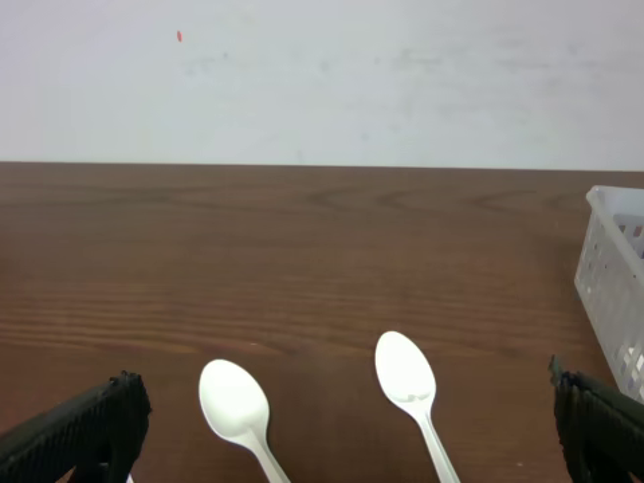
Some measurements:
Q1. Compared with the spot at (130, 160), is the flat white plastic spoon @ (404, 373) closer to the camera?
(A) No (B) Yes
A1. (B) Yes

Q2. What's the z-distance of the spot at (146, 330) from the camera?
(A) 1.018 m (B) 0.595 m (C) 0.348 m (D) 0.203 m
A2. (C) 0.348 m

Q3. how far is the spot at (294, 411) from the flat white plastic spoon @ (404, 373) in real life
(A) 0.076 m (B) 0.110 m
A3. (A) 0.076 m

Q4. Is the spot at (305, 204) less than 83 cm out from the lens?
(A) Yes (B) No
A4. (A) Yes

